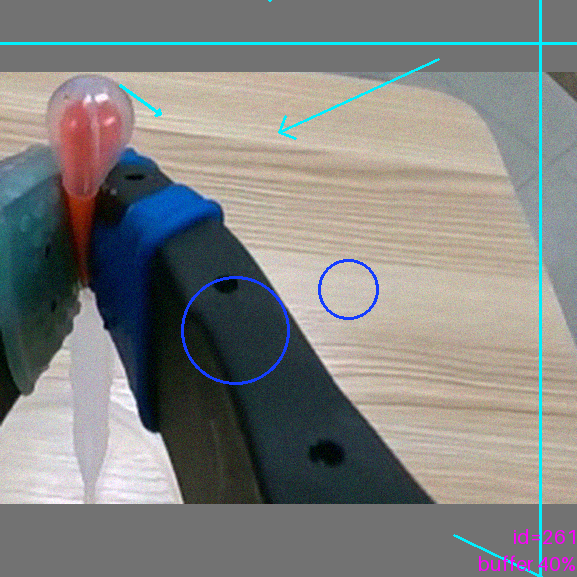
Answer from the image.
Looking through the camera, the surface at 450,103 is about 55.0 cm away.
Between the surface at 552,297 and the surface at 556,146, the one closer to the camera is the surface at 552,297.
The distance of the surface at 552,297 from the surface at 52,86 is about 29.3 cm.
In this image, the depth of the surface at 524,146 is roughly 171.6 cm.
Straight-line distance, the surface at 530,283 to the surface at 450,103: 13.9 cm.
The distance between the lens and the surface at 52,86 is 45.7 cm.
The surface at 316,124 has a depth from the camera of 50.0 cm.
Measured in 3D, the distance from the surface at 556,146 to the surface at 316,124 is 136.0 cm.
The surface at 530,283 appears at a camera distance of 47.3 cm.
